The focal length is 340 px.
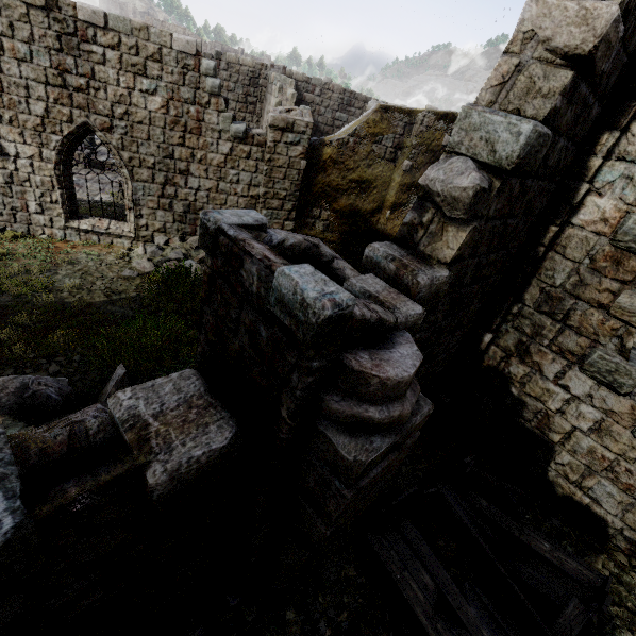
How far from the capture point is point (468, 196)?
3127 mm

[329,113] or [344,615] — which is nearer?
[344,615]

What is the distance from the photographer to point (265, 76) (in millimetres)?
17298

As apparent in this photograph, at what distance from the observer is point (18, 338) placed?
7.15 meters

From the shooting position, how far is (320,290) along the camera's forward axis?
191cm

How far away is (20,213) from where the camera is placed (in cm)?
1073

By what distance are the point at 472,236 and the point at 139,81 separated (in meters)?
10.6

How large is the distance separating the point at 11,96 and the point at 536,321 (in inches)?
544

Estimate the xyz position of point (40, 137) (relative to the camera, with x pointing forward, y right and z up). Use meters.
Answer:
(9.73, -7.97, 5.20)

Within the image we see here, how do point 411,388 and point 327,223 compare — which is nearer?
point 411,388

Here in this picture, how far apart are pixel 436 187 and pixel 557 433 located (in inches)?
206

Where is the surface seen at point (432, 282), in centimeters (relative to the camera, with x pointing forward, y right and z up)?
(319, 108, 34)

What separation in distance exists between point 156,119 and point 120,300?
552 cm

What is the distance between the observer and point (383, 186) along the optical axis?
40.7ft

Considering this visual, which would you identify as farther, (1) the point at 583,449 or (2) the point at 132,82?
(2) the point at 132,82

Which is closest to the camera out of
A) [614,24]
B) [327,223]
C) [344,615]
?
[614,24]

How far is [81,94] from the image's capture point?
368 inches

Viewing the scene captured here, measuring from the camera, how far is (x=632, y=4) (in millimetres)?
3129

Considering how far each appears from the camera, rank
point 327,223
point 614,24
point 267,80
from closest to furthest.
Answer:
point 614,24
point 327,223
point 267,80

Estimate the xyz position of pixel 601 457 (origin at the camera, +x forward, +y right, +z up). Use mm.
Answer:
(5590, 4638, -2279)

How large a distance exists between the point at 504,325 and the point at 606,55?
408 cm

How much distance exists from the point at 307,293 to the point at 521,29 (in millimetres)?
3486

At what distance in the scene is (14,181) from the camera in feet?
33.5
